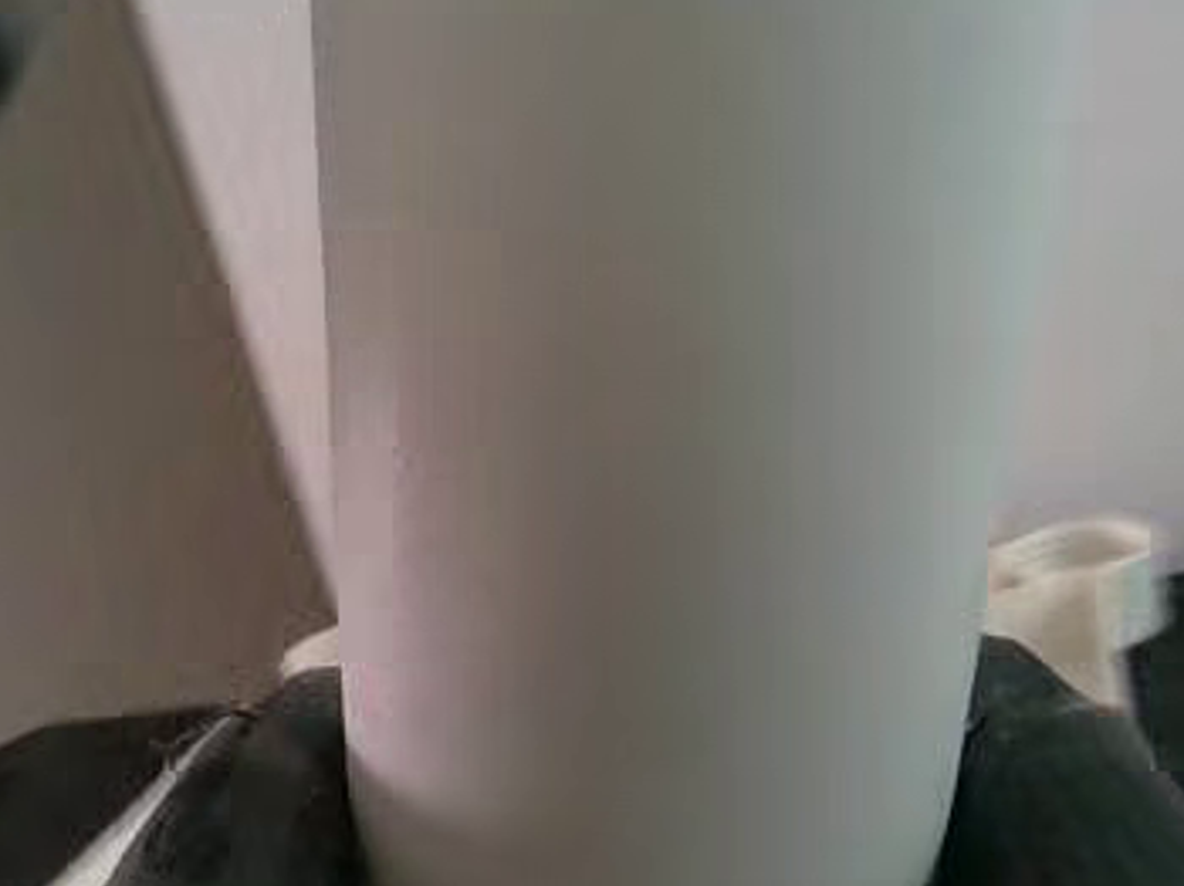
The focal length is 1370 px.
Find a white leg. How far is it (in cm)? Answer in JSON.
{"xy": [691, 76], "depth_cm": 5.7}
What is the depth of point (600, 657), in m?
0.063
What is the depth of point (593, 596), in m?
0.062
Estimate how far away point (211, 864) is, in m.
0.067
